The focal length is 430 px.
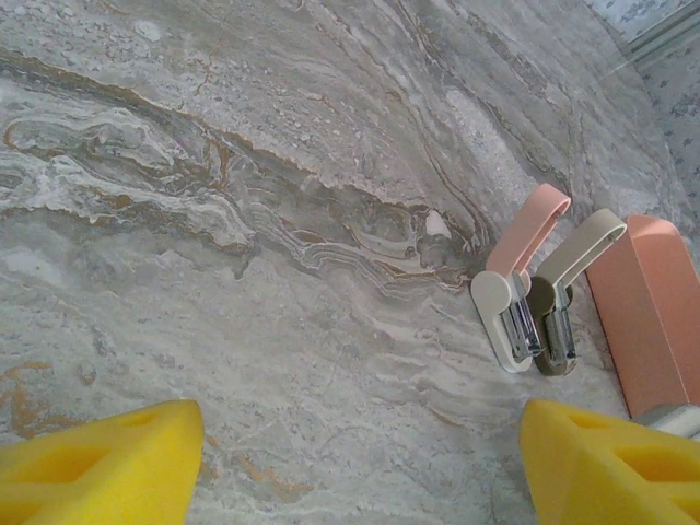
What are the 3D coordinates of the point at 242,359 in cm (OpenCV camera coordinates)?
(-4.4, 3.8, 16.8)

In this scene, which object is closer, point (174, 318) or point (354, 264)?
point (174, 318)

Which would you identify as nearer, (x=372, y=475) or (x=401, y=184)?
(x=372, y=475)

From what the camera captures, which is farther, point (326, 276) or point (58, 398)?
point (326, 276)

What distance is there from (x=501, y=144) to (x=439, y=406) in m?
0.22

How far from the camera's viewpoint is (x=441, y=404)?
0.22 meters

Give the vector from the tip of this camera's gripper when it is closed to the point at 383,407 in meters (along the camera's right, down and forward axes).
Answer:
(0.012, 0.032, 0.107)

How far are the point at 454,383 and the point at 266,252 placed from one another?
124 millimetres

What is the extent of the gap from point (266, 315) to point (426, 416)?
97 millimetres

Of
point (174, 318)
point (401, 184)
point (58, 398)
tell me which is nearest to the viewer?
point (58, 398)

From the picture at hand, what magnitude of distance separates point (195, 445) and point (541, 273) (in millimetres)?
250

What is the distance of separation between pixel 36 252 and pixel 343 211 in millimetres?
132

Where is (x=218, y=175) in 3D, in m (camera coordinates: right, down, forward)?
(-0.059, -0.038, 0.186)

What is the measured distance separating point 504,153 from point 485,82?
6.8 centimetres

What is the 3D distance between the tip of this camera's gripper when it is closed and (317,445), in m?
0.09

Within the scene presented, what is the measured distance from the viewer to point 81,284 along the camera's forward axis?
0.14 m

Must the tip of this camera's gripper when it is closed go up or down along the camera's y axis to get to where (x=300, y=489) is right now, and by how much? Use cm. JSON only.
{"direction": "down", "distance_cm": 5.3}

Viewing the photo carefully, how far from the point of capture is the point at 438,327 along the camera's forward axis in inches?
9.37

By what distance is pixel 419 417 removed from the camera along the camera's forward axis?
21.1cm

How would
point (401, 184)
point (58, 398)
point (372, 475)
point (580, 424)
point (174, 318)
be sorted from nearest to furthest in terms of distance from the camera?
point (580, 424) < point (58, 398) < point (174, 318) < point (372, 475) < point (401, 184)

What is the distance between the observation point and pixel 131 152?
166mm

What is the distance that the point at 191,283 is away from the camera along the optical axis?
0.17 metres

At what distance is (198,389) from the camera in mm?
155

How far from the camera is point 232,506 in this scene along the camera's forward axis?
0.491 feet

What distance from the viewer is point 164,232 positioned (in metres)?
0.17

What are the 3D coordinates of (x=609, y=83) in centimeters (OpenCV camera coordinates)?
(34.9, -24.6, 58.3)

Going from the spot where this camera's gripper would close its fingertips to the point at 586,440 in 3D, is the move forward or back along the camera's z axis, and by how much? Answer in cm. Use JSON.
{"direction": "back", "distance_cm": 2.3}
